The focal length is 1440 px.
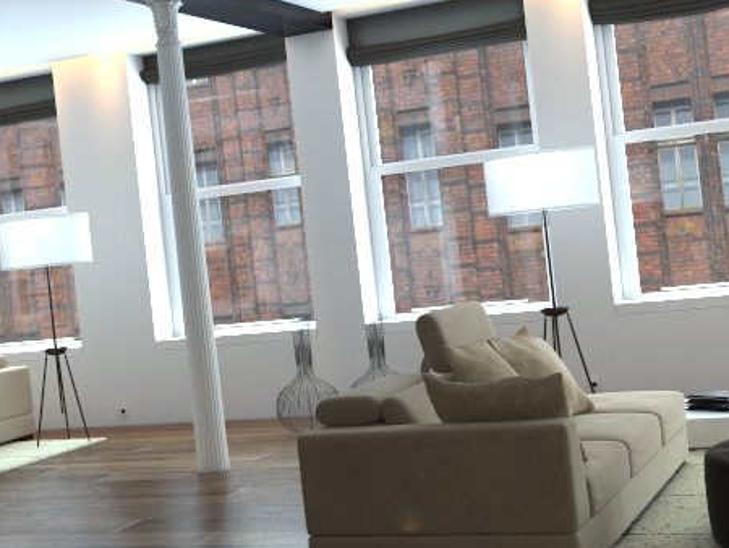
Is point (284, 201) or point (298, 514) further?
point (284, 201)

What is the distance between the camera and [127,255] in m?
11.5

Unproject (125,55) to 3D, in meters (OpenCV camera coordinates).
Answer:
(-1.91, -1.75, 11.38)

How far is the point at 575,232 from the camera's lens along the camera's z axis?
33.6 ft

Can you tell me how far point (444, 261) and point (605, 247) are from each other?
4.25ft

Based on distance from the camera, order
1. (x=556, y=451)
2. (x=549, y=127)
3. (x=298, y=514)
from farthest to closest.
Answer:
(x=549, y=127), (x=298, y=514), (x=556, y=451)

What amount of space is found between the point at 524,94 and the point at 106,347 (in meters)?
3.89

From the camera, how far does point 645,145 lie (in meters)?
10.4

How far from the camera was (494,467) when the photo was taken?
200 inches

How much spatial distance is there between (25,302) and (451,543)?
7.81 metres

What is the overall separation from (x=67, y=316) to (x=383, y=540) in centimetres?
735

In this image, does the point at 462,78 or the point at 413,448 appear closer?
the point at 413,448

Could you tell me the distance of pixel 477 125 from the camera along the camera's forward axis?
1080 cm

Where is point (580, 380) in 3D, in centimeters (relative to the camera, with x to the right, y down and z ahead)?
(149, 74, 1027)

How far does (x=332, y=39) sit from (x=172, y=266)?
2.35 m

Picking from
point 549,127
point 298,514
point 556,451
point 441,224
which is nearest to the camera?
point 556,451

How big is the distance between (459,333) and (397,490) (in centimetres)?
132

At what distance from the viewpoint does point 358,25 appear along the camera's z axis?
11.0 metres

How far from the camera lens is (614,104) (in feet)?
34.3

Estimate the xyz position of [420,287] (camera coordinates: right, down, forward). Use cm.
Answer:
(41, 10, 1099)

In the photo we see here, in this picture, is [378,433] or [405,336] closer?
[378,433]

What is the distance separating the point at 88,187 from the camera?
11.6 m

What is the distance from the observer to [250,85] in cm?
1142
